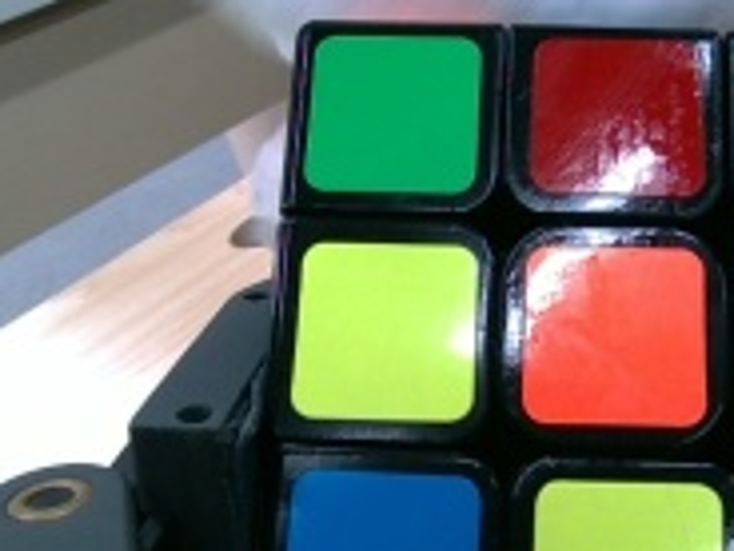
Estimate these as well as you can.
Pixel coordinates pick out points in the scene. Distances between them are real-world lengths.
How far from the point at (x=500, y=177) is the point at (x=13, y=453)? Round it.
My estimate is 15 inches.
Estimate the distance between the camera and the point at (x=584, y=257). Round it.
3 inches from the camera.
Give the depth of the point at (x=13, y=453) relative to the camera. Round it.
Roughly 16 inches.
need distance the point at (x=636, y=321) to the point at (x=133, y=513)
Round it.
Roughly 2 inches.
how far away is the point at (x=133, y=513) from the camera in this shot
Round it.
That's 3 inches.
Tell me the distance from the viewpoint to the point at (x=636, y=321). Round it.
Close to 3 inches.
Report the depth value at the point at (x=688, y=233). Round it.
The point at (x=688, y=233) sits about 3 inches away.
